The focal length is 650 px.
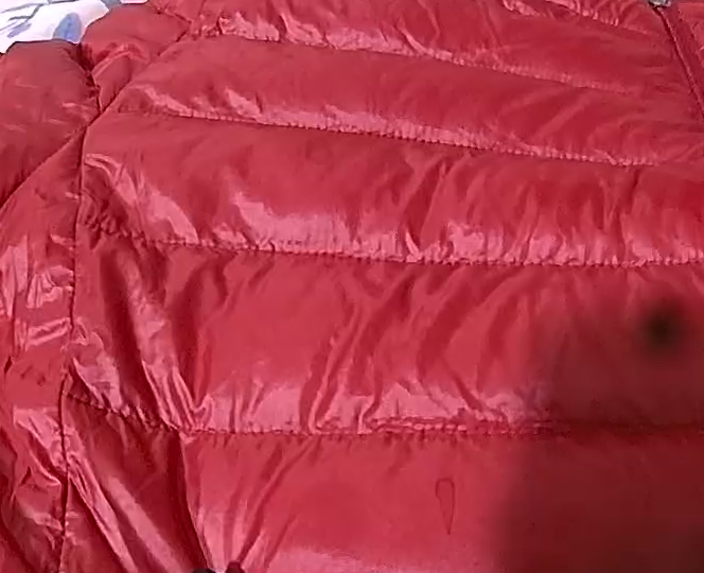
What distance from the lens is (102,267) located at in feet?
0.49

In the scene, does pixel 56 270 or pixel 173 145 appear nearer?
pixel 56 270

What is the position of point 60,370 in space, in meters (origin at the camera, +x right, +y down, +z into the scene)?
(-0.066, 0.016, 0.134)

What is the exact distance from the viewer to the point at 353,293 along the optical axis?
0.456ft

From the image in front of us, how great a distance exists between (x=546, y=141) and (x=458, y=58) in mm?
52

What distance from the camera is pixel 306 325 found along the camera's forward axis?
0.441ft

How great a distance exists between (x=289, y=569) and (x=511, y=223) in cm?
9.1

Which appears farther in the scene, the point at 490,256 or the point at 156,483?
the point at 490,256

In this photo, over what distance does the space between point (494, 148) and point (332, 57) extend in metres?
0.06

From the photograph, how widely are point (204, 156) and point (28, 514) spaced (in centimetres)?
9.8

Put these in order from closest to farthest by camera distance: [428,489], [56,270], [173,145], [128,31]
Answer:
[428,489] → [56,270] → [173,145] → [128,31]

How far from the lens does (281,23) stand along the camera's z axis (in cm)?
21.3

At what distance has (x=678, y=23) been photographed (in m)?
0.23

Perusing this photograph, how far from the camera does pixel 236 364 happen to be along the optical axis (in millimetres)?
131

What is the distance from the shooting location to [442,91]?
0.19 metres

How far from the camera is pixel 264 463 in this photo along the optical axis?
11.7cm

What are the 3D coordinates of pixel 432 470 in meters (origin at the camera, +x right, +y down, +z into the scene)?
(0.014, 0.032, 0.110)
